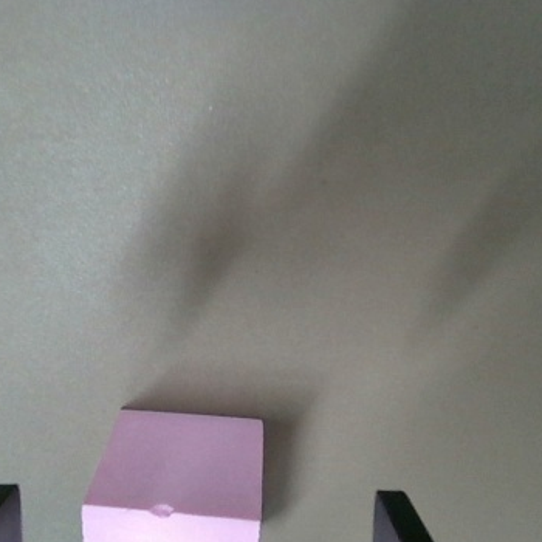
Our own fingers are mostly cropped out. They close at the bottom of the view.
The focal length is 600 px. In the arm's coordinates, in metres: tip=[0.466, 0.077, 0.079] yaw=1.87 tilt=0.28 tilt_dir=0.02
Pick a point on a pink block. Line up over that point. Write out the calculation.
Pink block: at (174, 499)
Spot straight below the gripper: (226, 372)
Error right in the picture ≈ -0.014 m
Error up in the picture ≈ -0.025 m
Picture right, in the arm's axes = (cos(yaw), sin(yaw)) = (cos(1.87), sin(1.87)) = (-0.295, 0.956)
Picture up, in the arm's axes = (-sin(yaw), cos(yaw)) = (-0.956, -0.295)
Move = error right · picture right + error up · picture up = -0.014 · (-0.295, 0.956) + (-0.025) · (-0.956, -0.295) = (0.028, -0.006) m
Target = tip + move = (0.466, 0.077) + (0.028, -0.006) = (0.494, 0.071) m
Length of the move = √(0.028² + (-0.006)²) = 0.029 m
Lined up already (within 0.02 m)? 0.029 ≥ 0.02, so no
